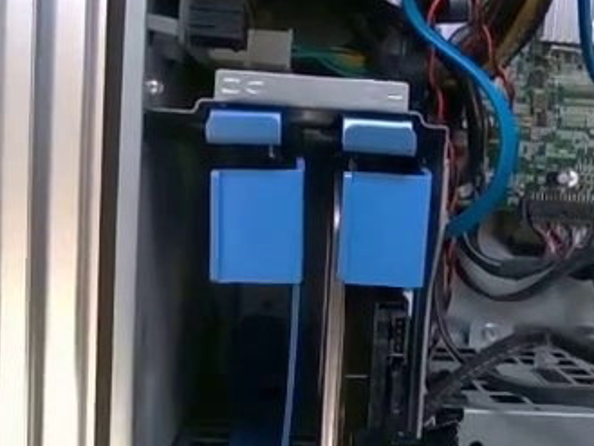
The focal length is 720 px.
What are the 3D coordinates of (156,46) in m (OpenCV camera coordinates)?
(-0.032, -0.040, 0.166)

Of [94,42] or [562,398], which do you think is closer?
[562,398]

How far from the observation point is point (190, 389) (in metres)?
0.263

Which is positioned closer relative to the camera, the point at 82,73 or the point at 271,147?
the point at 271,147

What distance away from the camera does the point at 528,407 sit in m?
0.231

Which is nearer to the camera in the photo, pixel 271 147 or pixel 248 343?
pixel 271 147

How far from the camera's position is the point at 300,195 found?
0.545 feet

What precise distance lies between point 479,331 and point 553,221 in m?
0.058

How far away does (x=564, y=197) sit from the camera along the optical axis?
0.980 feet

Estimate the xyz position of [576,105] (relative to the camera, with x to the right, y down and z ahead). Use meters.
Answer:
(0.119, -0.050, 0.297)

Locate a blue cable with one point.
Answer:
(504, 136)

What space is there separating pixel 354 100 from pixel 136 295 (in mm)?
65

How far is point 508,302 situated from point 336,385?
0.163 m

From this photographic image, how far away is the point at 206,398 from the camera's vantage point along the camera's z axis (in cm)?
28.2

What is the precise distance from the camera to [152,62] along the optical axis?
0.161 metres

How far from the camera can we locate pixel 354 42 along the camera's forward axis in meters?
0.283

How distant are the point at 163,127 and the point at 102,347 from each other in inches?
2.04

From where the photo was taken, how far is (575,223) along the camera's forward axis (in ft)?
0.975
